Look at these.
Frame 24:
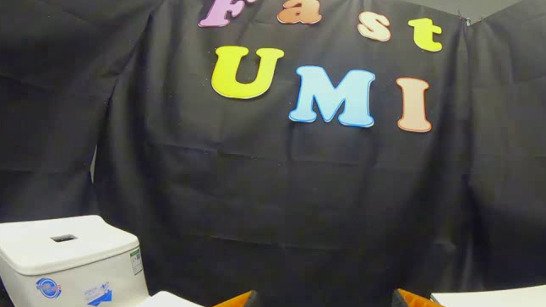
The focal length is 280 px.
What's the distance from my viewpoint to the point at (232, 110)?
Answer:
118.4 centimeters
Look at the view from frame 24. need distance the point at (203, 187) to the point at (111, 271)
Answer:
65.9 centimeters
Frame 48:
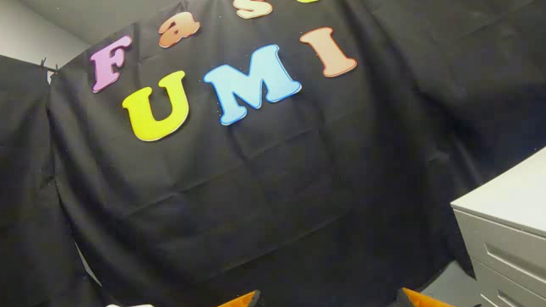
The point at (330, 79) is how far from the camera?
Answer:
116.2 centimeters
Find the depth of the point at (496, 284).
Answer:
31.1 centimeters
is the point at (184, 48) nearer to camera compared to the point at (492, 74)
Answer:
no
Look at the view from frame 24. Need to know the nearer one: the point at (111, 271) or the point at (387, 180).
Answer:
the point at (111, 271)
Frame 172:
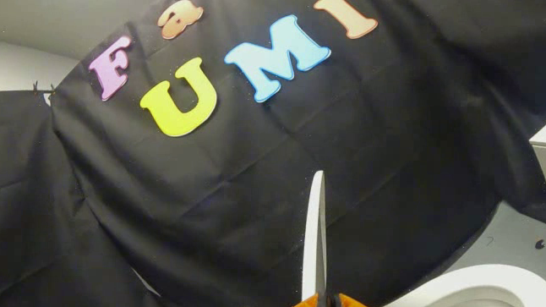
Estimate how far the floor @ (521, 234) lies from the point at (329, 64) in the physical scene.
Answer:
120.3 centimeters
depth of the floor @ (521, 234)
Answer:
79.3 centimeters
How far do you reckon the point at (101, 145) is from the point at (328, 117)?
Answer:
99.4 centimeters
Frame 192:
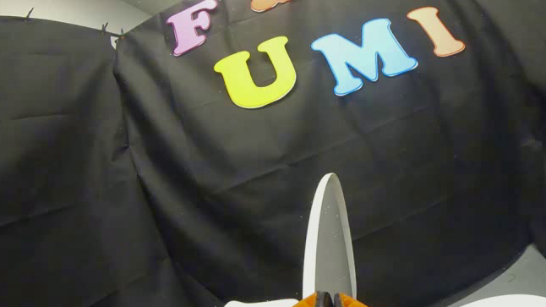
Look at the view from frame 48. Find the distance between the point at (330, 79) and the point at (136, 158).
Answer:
92.2 centimeters
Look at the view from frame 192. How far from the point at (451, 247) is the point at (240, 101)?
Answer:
111.9 centimeters
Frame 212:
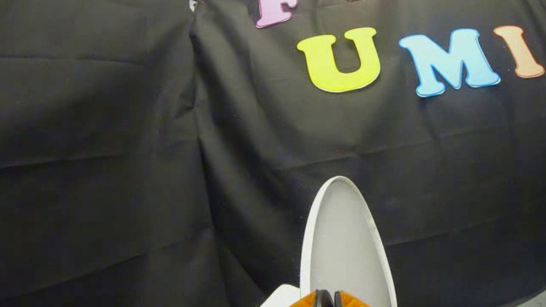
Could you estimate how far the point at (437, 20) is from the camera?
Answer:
87.7 centimeters
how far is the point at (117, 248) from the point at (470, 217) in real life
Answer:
124.0 centimeters
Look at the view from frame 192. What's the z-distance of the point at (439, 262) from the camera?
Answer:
93.5 centimeters
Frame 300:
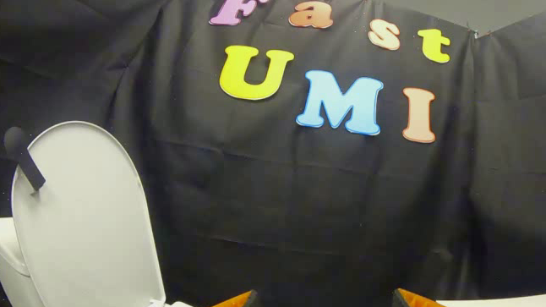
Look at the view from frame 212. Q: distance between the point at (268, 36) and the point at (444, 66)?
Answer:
73.2 centimeters
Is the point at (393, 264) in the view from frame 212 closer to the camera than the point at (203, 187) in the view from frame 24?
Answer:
yes
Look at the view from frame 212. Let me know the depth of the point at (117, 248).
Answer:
71.5 centimeters
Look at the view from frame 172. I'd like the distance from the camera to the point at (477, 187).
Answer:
103.3 centimeters
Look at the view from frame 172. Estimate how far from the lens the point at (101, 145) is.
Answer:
107.8 centimeters
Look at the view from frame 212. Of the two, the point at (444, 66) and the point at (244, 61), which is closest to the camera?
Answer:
the point at (444, 66)
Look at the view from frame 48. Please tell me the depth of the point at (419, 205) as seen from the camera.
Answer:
109.4 centimeters
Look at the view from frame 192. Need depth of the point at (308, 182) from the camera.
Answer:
101.5 centimeters
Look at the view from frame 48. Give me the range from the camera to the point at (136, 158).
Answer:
109.9 centimeters
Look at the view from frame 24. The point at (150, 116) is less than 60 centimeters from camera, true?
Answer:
no
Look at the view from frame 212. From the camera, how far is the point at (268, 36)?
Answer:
109.7 centimeters
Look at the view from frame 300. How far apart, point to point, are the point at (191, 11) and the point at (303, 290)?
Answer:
165.2 centimeters
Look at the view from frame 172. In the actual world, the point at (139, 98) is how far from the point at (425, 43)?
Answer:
126.8 centimeters
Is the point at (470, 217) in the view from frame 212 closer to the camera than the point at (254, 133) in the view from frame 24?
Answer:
yes
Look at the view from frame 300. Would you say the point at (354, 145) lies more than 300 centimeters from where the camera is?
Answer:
no
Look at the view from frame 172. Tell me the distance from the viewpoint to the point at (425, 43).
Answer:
100.2 centimeters
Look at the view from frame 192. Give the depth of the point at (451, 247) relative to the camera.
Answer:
92.8 centimeters
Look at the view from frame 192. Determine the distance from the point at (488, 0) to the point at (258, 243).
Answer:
161.2 centimeters
